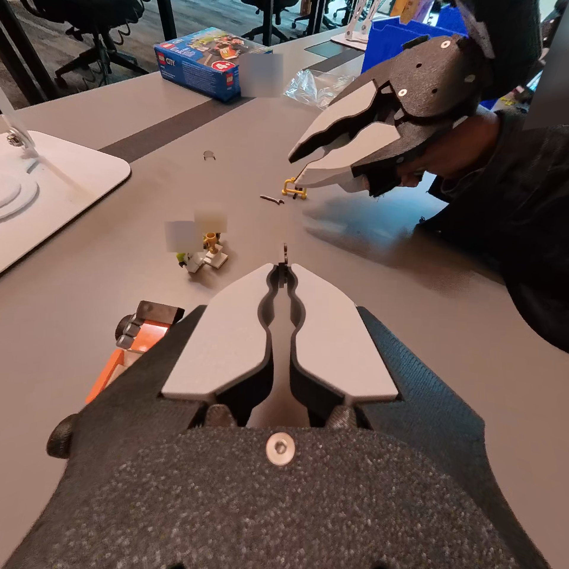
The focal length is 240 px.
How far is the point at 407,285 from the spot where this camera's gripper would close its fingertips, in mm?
156

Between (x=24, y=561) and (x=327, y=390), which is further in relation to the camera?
(x=327, y=390)

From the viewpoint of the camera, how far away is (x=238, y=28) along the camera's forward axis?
3168mm

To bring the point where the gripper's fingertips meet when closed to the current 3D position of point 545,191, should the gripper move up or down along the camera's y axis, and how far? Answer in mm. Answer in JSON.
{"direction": "up", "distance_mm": 69}

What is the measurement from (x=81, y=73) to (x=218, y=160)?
2.67 m

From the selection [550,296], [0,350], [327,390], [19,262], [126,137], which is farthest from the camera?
[126,137]

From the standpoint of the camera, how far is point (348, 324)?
8.7 centimetres

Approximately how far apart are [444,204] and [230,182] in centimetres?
28.3

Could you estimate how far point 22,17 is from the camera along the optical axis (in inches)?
95.37

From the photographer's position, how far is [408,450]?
4.9cm

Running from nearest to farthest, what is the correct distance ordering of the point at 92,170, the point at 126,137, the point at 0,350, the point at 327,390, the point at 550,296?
the point at 327,390
the point at 0,350
the point at 550,296
the point at 92,170
the point at 126,137

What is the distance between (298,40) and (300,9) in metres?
4.76

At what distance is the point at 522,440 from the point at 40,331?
1.166 ft

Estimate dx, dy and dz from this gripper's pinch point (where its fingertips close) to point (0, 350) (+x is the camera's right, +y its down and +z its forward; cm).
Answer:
(-19.2, 5.4, 1.9)

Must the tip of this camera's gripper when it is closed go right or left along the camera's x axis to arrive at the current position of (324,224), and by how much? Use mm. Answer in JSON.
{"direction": "right", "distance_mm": 47}

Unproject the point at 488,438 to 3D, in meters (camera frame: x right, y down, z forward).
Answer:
(0.145, 0.109, 0.170)

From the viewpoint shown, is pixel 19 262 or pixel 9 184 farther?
pixel 9 184

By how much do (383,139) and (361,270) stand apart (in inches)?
4.46

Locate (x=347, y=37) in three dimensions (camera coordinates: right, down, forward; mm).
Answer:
(206, -811, 783)

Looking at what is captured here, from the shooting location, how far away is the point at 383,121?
21.9cm

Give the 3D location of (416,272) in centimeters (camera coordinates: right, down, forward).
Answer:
(13.8, -1.3, 24.9)

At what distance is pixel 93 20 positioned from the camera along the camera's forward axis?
153.1cm

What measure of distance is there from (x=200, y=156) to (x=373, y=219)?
0.24 m

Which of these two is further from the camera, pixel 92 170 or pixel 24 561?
pixel 92 170

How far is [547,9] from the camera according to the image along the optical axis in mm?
2051

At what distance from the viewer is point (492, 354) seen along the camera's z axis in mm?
207

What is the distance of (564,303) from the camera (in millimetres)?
223
